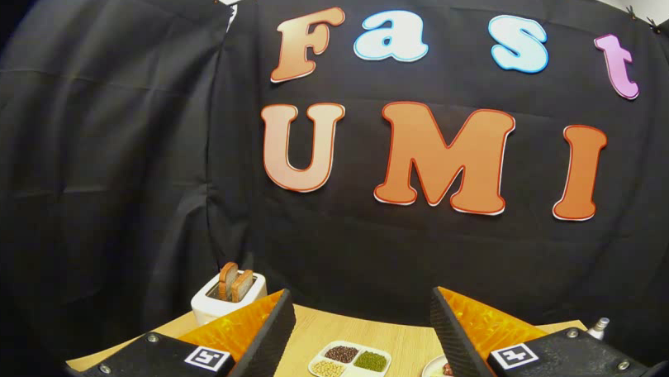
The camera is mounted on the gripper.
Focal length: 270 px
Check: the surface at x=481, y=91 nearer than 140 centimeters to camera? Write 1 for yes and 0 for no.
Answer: 1
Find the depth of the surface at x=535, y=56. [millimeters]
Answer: 518 millimeters
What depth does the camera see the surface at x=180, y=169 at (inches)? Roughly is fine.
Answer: 34 inches
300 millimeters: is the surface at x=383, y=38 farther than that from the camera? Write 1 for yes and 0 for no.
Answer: 1
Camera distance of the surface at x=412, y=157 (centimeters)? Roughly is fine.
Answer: 70 centimeters
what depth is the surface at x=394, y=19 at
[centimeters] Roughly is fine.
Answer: 67 centimeters
